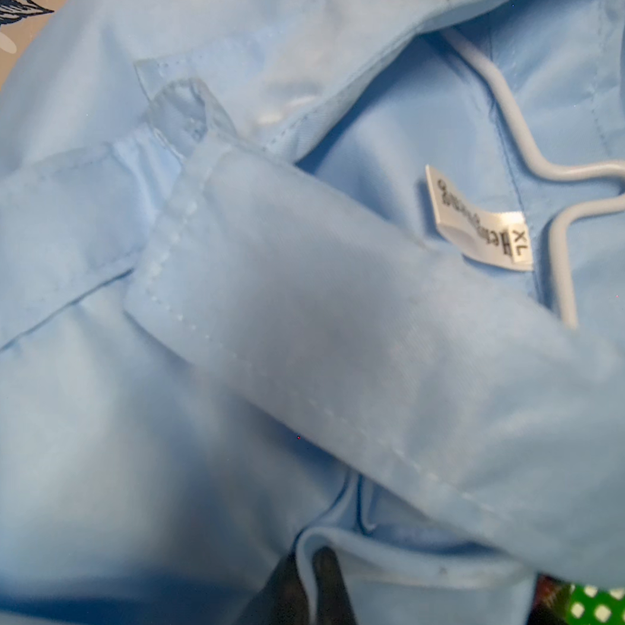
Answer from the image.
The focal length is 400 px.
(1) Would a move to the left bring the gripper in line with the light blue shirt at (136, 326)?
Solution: Yes.
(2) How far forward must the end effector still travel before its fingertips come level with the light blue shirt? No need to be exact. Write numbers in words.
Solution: Two centimetres.
